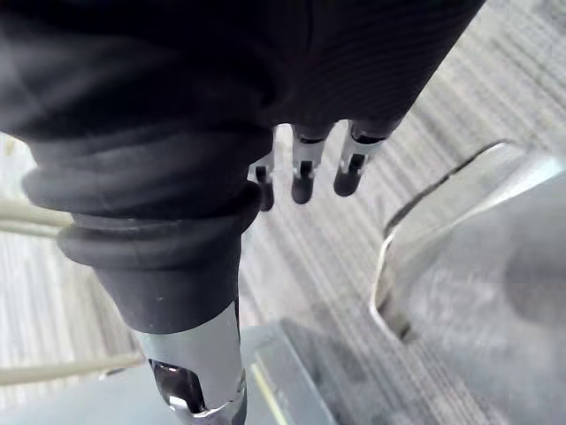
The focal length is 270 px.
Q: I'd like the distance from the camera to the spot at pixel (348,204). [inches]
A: 19.4 in
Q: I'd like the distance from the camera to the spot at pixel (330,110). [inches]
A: 3.3 in
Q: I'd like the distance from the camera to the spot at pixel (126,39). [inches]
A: 1.5 in
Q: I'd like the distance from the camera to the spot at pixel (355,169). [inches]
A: 6.1 in
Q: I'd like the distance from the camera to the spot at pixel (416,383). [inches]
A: 16.4 in
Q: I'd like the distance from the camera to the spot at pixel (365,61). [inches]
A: 2.4 in
